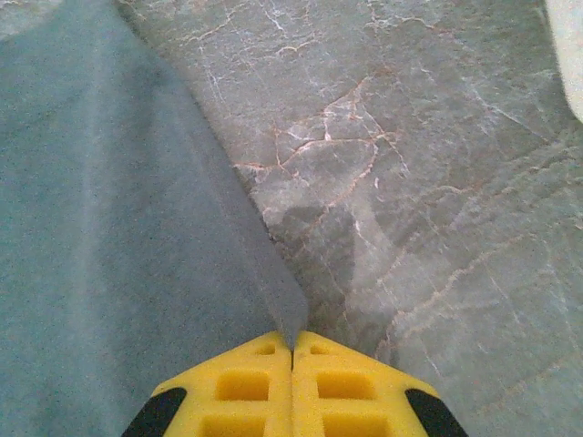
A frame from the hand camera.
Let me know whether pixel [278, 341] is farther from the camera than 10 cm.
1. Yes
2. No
2
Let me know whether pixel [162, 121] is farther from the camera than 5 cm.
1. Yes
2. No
1
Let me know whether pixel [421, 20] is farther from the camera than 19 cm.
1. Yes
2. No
2
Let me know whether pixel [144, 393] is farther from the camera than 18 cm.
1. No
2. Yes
1
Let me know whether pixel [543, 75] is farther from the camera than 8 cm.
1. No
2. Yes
2
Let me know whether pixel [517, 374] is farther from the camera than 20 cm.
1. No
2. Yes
1
